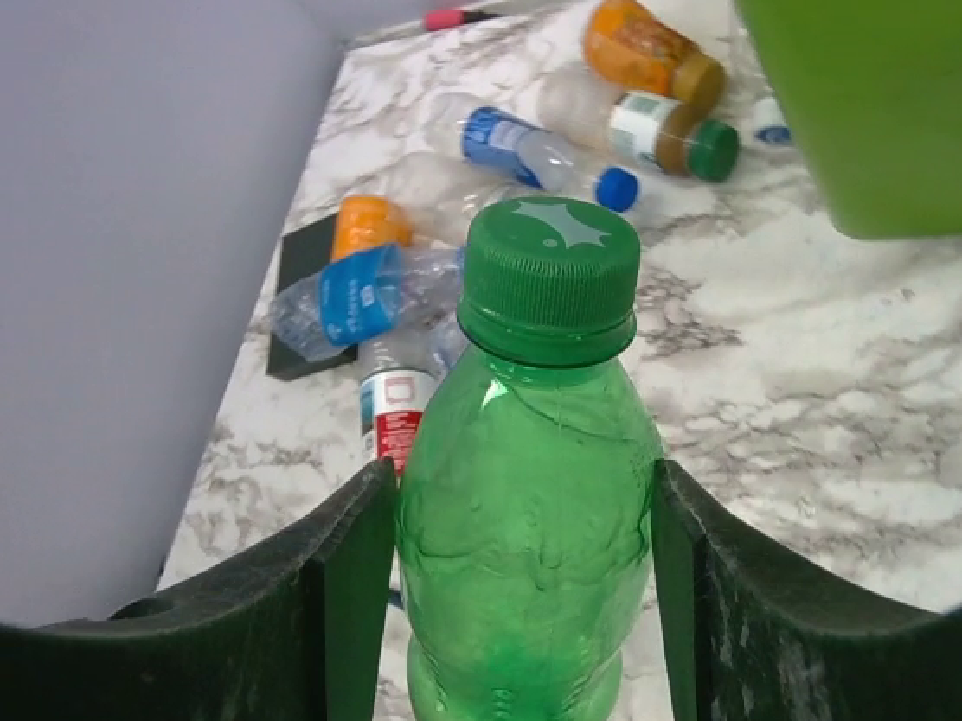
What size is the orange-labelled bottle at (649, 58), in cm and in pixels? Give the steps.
True size ≈ 11.9 cm
Opposite edges: (591, 20), (715, 102)
Apparent size = √((715 - 591)² + (102 - 20)²) = 149 px
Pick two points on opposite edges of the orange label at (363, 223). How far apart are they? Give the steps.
True size ≈ 6.3 cm
Opposite edges: (335, 230), (405, 215)
Apparent size = √((405 - 335)² + (230 - 215)²) = 72 px
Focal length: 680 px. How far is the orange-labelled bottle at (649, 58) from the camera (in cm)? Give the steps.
Distance from the camera = focal length × true size / apparent size = 680 × 11.9 / 149 = 54.3 cm
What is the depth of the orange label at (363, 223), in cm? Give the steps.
Distance from the camera = focal length × true size / apparent size = 680 × 6.3 / 72 = 59.5 cm
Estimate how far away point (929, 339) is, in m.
0.40
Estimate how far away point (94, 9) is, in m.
0.63
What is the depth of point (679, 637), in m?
0.11
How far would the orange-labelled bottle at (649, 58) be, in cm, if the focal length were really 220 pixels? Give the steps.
Distance from the camera = focal length × true size / apparent size = 220 × 11.9 / 149 = 17.6 cm
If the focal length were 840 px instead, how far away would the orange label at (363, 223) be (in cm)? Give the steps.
Distance from the camera = focal length × true size / apparent size = 840 × 6.3 / 72 = 73.5 cm
